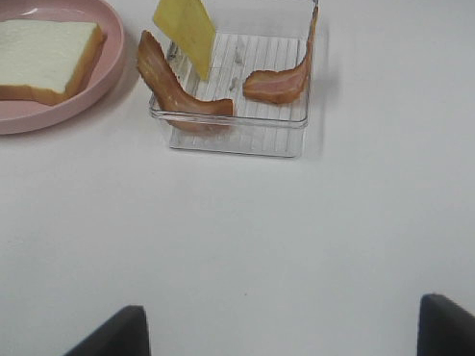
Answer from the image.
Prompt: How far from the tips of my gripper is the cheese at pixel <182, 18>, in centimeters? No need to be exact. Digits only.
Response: 40

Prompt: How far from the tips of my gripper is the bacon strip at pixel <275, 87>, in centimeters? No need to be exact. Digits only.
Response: 37

